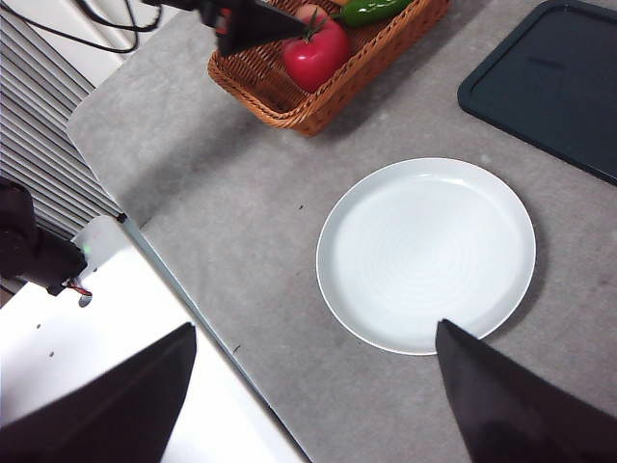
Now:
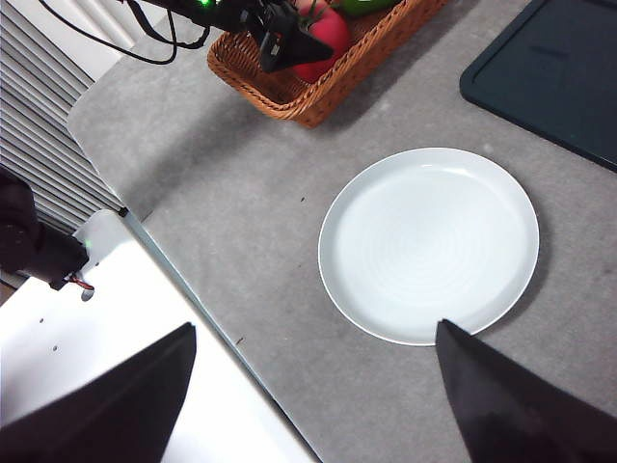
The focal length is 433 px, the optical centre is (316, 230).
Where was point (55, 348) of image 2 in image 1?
[52, 354]
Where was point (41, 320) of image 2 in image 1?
[38, 326]
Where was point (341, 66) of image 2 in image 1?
[341, 76]
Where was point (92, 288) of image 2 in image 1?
[89, 294]
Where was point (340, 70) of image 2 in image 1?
[340, 80]
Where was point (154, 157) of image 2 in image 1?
[154, 164]
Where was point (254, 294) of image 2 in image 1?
[251, 302]
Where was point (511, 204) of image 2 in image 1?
[508, 214]
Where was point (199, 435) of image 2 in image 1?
[195, 443]
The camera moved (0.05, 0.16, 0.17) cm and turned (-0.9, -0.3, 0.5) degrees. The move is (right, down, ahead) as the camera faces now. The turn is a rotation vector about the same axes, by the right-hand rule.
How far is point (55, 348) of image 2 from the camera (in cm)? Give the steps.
Match in image 1: (52, 354)
Lens distortion: small
Corrected for the turn = (52, 354) rotated by (0.9, 0.3, -0.5) degrees = (57, 349)
Shift in x = 57 - 55 = 2 px, too small to triangulate
Depth ~ 50.0 cm
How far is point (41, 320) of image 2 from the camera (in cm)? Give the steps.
Match in image 1: (38, 326)
Lens distortion: small
Corrected for the turn = (38, 326) rotated by (0.9, 0.3, -0.5) degrees = (43, 321)
Shift in x = 43 - 41 = 2 px, too small to triangulate
Depth ~ 52.7 cm
